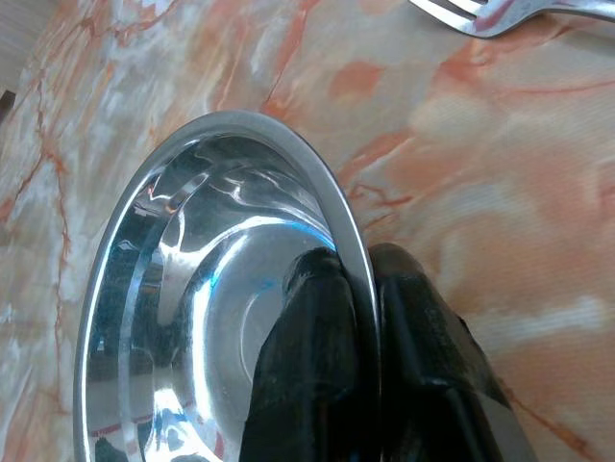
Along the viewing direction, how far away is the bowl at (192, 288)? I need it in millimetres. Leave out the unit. 163
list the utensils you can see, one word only Fork
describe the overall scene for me Black gripper fingers are pinching the rim of a shiny metal bowl, which looks tilted. The surface below has a marbled orange and cream pattern. Part of a fork shows at the top right.
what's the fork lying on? The fork is on the marbled orange and cream surface.
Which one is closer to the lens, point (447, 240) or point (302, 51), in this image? point (447, 240)
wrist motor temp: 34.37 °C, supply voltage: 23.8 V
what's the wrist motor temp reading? The wrist motor temp reads 34.37 °C.
